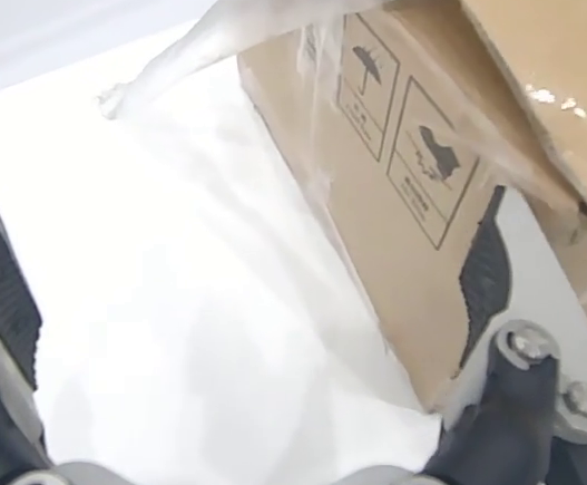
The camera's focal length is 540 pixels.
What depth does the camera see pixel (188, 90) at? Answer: 34.8cm
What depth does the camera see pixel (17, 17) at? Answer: 132.0cm
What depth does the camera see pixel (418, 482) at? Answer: 6.7cm
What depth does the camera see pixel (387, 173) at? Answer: 19.2cm
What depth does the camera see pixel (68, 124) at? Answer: 33.4cm
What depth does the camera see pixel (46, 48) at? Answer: 125.5cm
